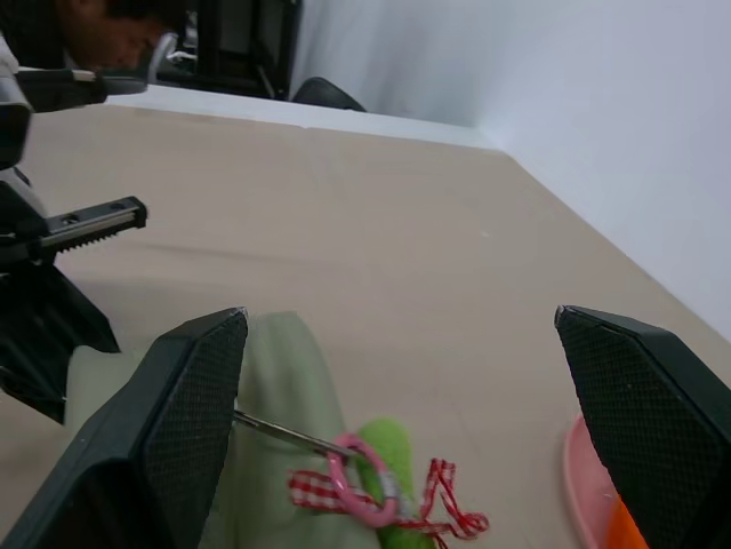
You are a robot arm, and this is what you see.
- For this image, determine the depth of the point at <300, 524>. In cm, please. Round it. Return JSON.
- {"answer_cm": 17}
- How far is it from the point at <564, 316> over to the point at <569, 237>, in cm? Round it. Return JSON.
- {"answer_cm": 55}
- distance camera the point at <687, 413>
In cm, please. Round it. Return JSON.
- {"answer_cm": 6}
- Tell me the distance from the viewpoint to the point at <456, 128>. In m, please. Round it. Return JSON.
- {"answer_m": 0.85}
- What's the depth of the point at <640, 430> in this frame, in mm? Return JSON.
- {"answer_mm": 74}
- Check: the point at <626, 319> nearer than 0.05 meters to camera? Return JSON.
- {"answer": false}
